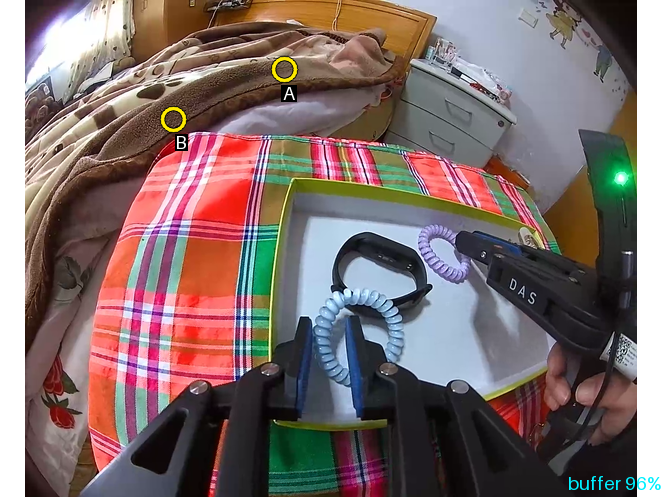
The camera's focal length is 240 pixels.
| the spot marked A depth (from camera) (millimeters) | 347 |
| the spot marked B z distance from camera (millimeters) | 240 |
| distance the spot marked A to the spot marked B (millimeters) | 248 |
